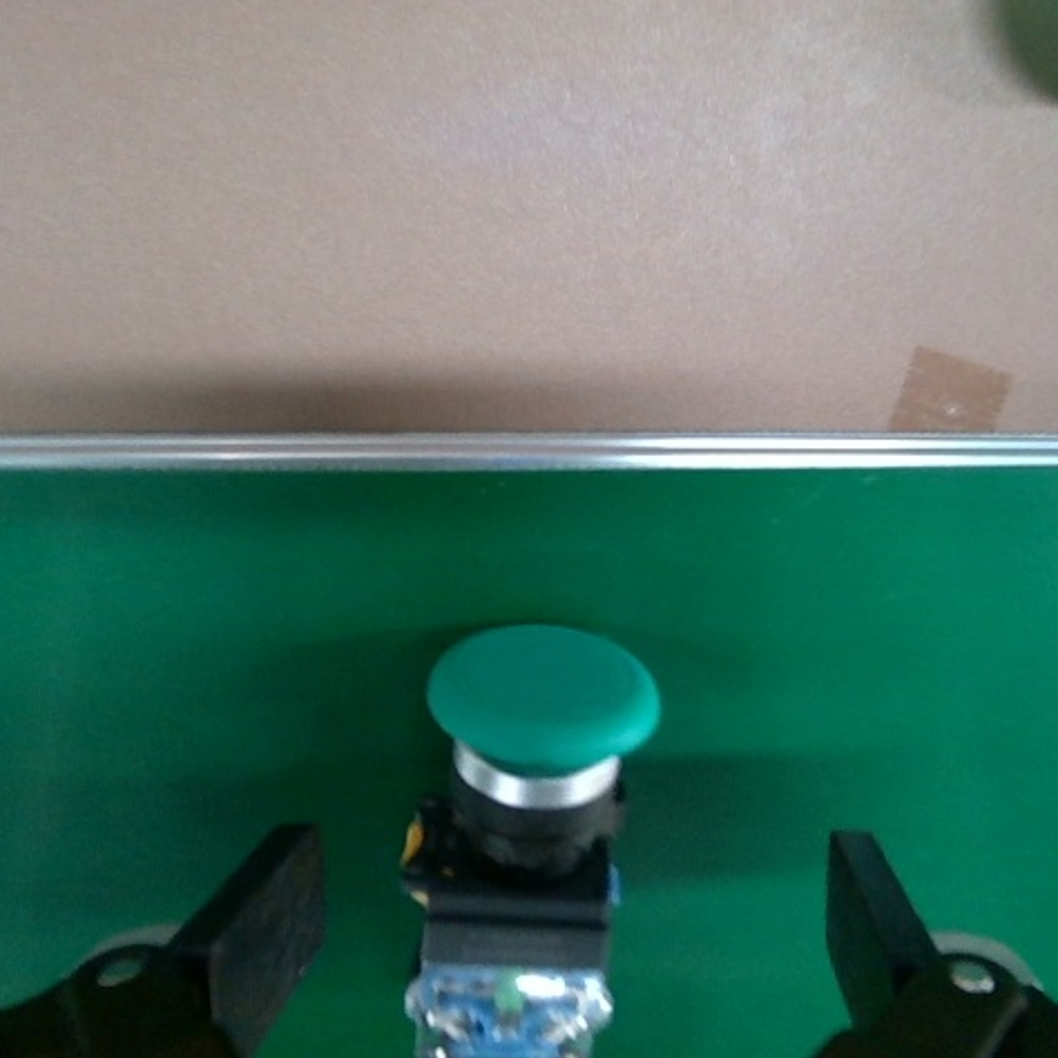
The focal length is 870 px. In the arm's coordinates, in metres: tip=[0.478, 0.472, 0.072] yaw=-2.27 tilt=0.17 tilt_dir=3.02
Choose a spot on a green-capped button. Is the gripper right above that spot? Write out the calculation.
Green-capped button: at (534, 829)
Spot straight below the gripper: (582, 853)
Error right in the image ≈ -0.008 m
Error up in the image ≈ 0.018 m
Image right, in the arm's axes = (cos(yaw), sin(yaw)) = (cos(-2.27), sin(-2.27)) = (-0.644, -0.765)
Image up, in the arm's axes = (-sin(yaw), cos(yaw)) = (0.765, -0.644)
Move = error right × image right + error up × image up = -0.008 × (-0.644, -0.765) + 0.018 × (0.765, -0.644) = (0.019, -0.005) m
Goal = tip + move = (0.478, 0.472) + (0.019, -0.005) = (0.497, 0.467) m
Distance to move = √(0.019² + (-0.005)²) = 0.01965 m
Lined up (within 0.02 m)? 0.01965 < 0.02, so yes
